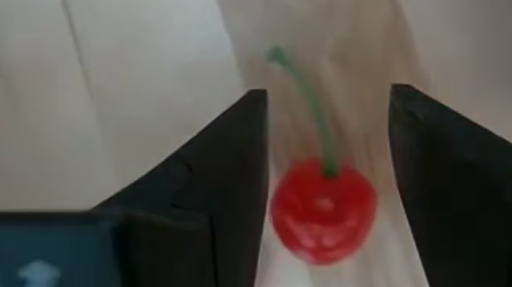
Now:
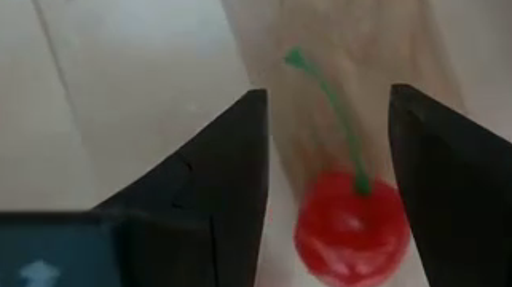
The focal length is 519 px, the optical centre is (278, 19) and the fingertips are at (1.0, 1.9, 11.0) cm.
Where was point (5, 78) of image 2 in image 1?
[39, 71]
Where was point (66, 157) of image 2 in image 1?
[88, 144]
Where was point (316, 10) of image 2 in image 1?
[301, 15]
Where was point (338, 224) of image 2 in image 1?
[309, 203]
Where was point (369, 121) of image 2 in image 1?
[344, 114]
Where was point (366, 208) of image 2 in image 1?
[333, 189]
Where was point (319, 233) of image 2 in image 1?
[292, 211]
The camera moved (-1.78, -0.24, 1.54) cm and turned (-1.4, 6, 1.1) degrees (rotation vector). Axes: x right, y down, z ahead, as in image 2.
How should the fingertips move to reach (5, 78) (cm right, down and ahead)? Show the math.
Match in image 1: (39, 71)
Lens distortion: small
With the camera's turn undone = (39, 71) rotated by (1.4, -6, -1.1) degrees = (-29, 66)
Shift in x = -29 − 5 = -34 px
Pixels from centre = -29 − 278 = -307 px
Depth = (focal length × move right − pixels from centre × move ahead) / shift = (519 × (-1.78) − (-307) × 1.54) / (-34) = (-923.82 − (-472.78)) / (-34) = -451.04 / (-34) = 13.3 cm
Right of the camera = (x − centre x) × depth / focal length = (5 − 278) × 13.3 / 519 = -7.0 cm
Down from the camera = (y − centre y) × depth / focal length = (78 − 19) × 13.3 / 519 = 1.5 cm
Offset = (right, down, depth) − fingertips = (-7.0, 1.5, 13.3) − (1.0, 1.9, 11.0) = (-8.0, -0.4, 2.3) cm
Between the fingers? no
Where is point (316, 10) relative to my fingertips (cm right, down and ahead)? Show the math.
Match in image 1: (301, 15)
Lens distortion: small
With the camera's turn undone = (301, 15) rotated by (1.4, -6, -1.1) degrees = (246, 2)
Shift in x = 246 − 316 = -70 px
Pixels from centre = 246 − 278 = -32 px
Depth = (focal length × move right − pixels from centre × move ahead) / shift = (519 × (-1.78) − (-32) × 1.54) / (-70) = (-923.82 − (-49.28)) / (-70) = -874.54 / (-70) = 12.5 cm
Right of the camera = (x − centre x) × depth / focal length = (316 − 278) × 12.5 / 519 = 0.9 cm
Down from the camera = (y − centre y) × depth / focal length = (10 − 19) × 12.5 / 519 = -0.2 cm
Offset = (right, down, depth) − fingertips = (0.9, -0.2, 12.5) − (1.0, 1.9, 11.0) = (-0.1, -2.1, 1.5) cm
Between the fingers? no
